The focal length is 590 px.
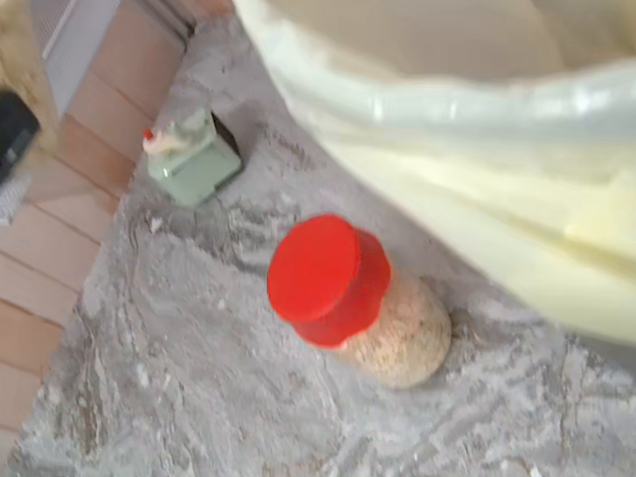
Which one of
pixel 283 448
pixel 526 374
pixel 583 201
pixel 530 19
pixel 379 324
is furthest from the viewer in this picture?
pixel 283 448

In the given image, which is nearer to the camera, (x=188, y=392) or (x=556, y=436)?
(x=556, y=436)

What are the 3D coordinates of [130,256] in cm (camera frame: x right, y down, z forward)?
(-22.6, 2.0, 69.9)

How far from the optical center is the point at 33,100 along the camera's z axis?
0.17 metres

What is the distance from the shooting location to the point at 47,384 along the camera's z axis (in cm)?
68.8

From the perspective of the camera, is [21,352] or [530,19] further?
[21,352]

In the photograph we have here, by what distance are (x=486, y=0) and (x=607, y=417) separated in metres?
0.23

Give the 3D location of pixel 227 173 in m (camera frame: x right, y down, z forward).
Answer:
(-0.099, -0.065, 0.629)

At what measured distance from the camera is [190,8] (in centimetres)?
85.4

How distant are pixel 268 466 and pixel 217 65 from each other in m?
0.49

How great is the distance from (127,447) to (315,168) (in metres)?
0.31

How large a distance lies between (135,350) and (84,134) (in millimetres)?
333

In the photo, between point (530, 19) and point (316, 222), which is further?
point (316, 222)

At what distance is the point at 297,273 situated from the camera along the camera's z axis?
0.34 m

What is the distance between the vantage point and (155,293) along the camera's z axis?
2.094ft

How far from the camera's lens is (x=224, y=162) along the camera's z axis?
61.6 cm

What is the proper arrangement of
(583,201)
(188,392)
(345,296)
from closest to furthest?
(583,201) < (345,296) < (188,392)

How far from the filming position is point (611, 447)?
32.8 cm

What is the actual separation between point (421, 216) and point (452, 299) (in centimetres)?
27.4

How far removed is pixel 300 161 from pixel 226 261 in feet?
0.40

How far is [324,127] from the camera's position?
0.17 m

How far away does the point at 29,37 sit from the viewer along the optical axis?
16.8 cm

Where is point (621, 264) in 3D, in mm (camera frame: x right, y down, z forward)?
(65, 5, 127)
